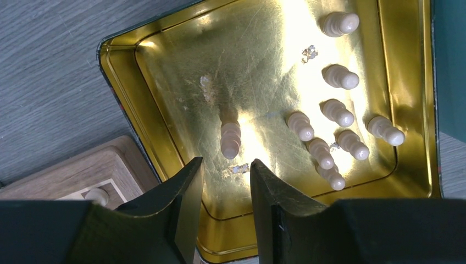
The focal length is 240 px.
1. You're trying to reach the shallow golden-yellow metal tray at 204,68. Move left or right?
left
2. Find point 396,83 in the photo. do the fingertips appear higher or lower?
lower
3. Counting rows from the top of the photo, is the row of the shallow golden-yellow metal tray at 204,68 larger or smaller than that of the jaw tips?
smaller
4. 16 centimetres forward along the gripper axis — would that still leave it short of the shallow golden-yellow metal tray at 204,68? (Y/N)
N
